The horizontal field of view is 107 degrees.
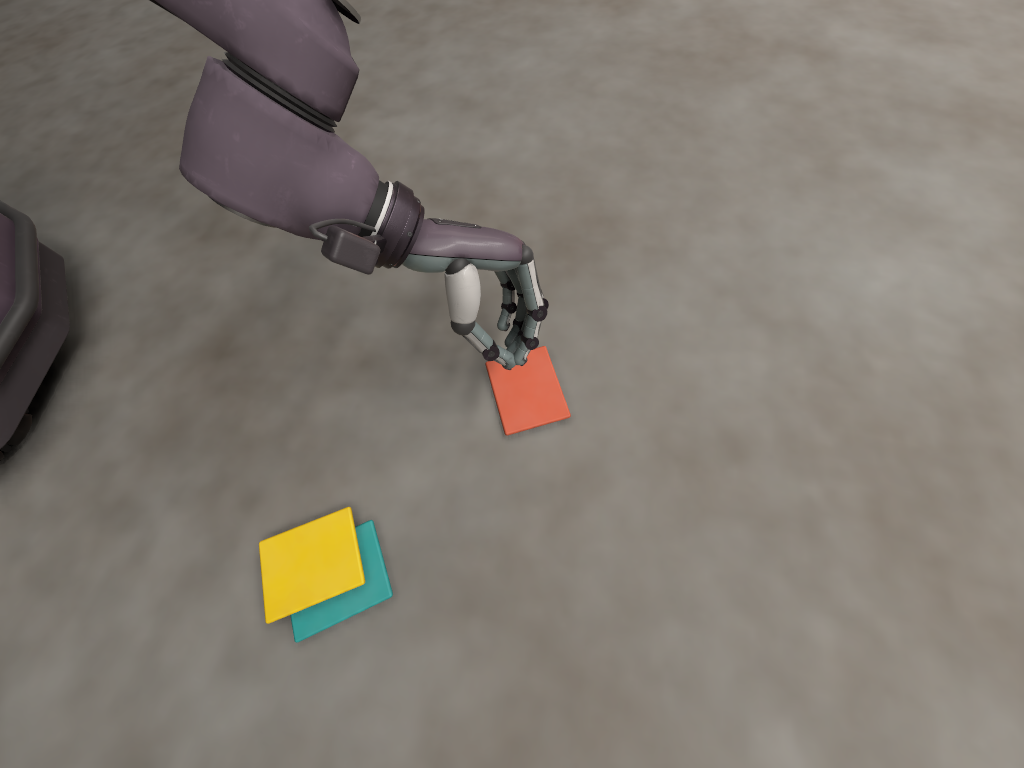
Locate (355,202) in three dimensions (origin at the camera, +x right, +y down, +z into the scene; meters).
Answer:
(-0.105, -0.122, 0.257)

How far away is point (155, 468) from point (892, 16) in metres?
1.44

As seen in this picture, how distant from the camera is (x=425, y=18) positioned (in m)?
0.85

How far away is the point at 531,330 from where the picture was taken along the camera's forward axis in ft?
1.20

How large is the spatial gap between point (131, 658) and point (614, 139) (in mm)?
913

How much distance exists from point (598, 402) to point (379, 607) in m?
0.32

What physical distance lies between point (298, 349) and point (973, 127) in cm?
107.1

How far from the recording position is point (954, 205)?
537 mm

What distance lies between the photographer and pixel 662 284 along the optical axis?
0.52 m

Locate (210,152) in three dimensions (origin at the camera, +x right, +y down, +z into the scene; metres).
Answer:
(-0.171, -0.131, 0.217)

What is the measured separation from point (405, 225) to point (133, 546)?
47.0 cm

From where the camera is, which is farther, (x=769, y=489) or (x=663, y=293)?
(x=663, y=293)

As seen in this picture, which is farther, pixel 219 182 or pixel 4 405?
pixel 4 405

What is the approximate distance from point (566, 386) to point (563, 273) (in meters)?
0.17

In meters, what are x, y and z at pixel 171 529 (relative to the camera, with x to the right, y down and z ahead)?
(-0.378, 0.162, 0.425)

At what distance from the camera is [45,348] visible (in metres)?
0.48

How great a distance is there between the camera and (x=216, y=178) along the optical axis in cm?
22.3

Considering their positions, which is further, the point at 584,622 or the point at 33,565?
the point at 33,565

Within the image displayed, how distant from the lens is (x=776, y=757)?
0.31m

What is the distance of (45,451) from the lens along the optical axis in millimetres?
475

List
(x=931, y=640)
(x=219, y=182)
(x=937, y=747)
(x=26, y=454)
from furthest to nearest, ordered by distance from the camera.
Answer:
1. (x=26, y=454)
2. (x=931, y=640)
3. (x=937, y=747)
4. (x=219, y=182)

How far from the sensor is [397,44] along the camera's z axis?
0.82m

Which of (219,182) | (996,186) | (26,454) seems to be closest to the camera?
(219,182)
